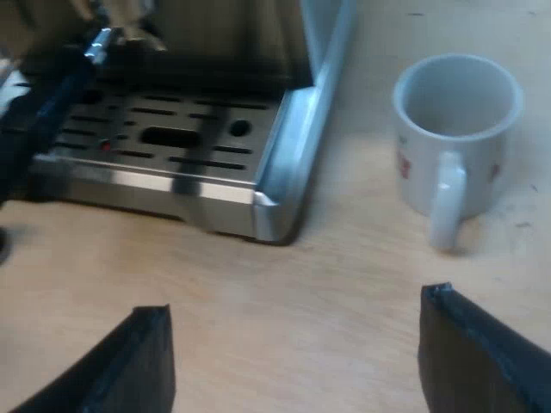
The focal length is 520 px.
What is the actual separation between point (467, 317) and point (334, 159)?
14.69 inches

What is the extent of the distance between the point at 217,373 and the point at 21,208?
0.836 ft

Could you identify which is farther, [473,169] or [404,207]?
[404,207]

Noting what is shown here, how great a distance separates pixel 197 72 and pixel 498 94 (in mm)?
248

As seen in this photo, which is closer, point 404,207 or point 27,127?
point 27,127

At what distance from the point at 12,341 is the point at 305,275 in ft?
0.77

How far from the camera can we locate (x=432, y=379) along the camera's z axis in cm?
11.0

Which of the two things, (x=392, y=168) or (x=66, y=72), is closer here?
(x=66, y=72)

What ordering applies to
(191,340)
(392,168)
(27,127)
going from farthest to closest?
1. (392,168)
2. (191,340)
3. (27,127)

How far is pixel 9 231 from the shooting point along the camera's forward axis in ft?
1.56

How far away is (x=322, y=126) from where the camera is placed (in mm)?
457

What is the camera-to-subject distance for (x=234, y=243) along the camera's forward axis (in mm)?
431

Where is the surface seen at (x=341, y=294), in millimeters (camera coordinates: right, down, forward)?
(43, 59, 392)

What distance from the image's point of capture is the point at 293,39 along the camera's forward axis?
0.41 m

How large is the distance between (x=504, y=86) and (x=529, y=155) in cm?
9.5

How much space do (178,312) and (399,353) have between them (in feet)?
0.55

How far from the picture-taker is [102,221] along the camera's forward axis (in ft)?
1.52

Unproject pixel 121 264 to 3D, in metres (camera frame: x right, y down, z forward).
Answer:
(-0.133, 0.040, 0.436)

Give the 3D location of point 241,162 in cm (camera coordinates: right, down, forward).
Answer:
(-3.2, -4.2, 40.2)

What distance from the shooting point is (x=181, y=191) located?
40.1 cm

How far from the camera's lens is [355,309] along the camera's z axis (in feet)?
1.26

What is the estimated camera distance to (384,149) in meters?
0.46

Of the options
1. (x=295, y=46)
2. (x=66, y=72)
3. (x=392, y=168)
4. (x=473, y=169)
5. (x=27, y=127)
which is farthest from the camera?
(x=392, y=168)
